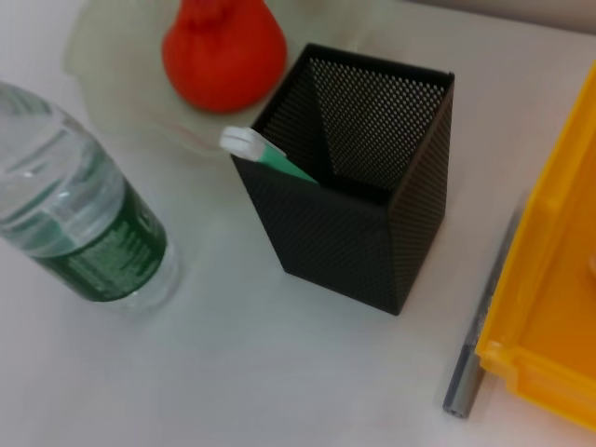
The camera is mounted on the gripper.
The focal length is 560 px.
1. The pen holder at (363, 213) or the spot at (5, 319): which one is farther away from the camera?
The spot at (5, 319) is further.
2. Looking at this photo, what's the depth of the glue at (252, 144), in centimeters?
I'd say 22.1 centimeters.
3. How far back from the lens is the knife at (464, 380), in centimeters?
I'd estimate 26.8 centimeters.
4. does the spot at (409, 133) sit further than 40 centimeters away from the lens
Nope.
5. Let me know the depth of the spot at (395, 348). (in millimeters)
Looks like 289 millimeters.
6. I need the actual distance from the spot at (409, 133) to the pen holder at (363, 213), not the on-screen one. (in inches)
About 3.0 inches.
